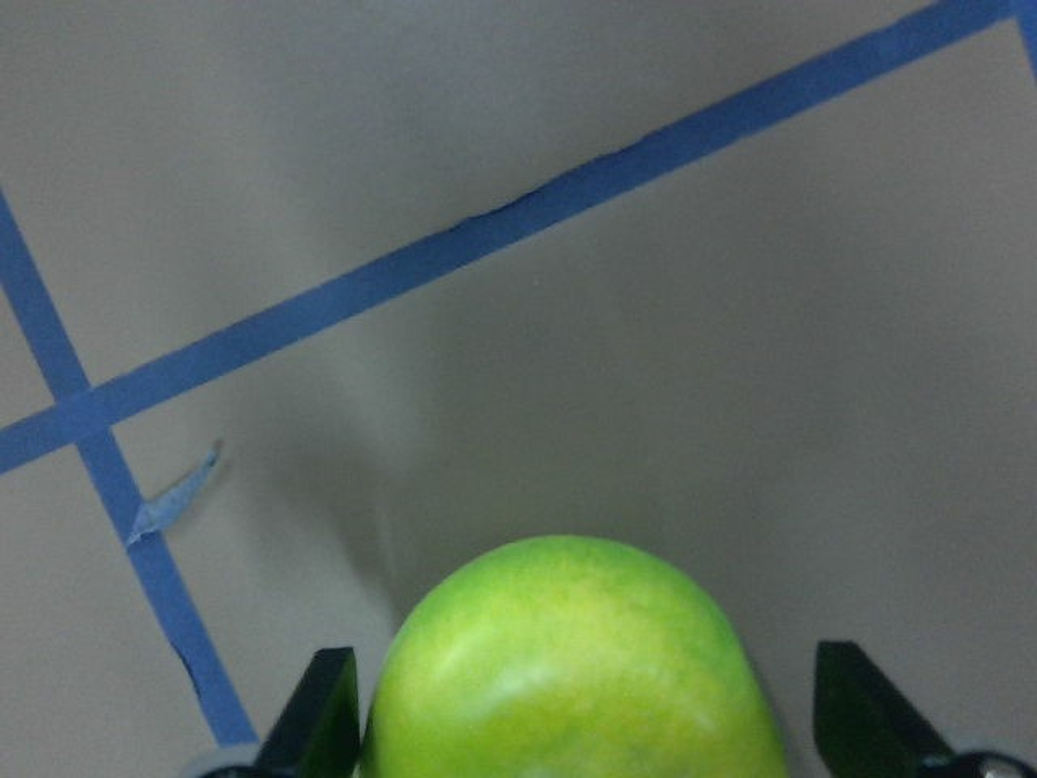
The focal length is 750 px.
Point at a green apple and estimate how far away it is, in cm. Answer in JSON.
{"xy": [567, 657], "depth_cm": 14.4}
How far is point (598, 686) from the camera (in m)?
0.142
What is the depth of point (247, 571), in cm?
18.2
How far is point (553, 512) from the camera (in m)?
0.179
